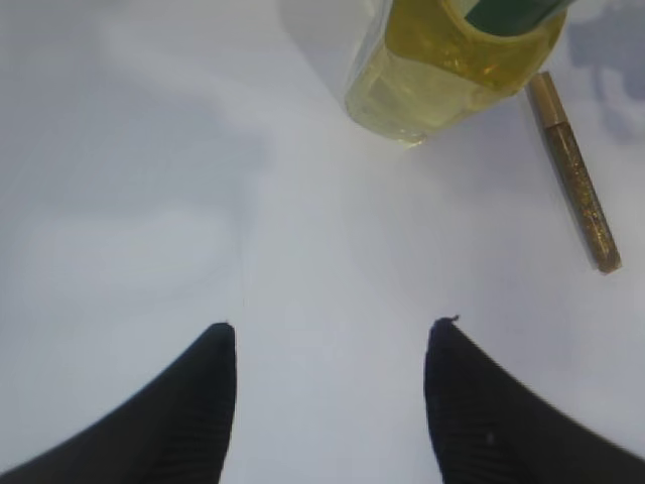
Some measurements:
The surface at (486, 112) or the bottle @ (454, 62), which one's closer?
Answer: the bottle @ (454, 62)
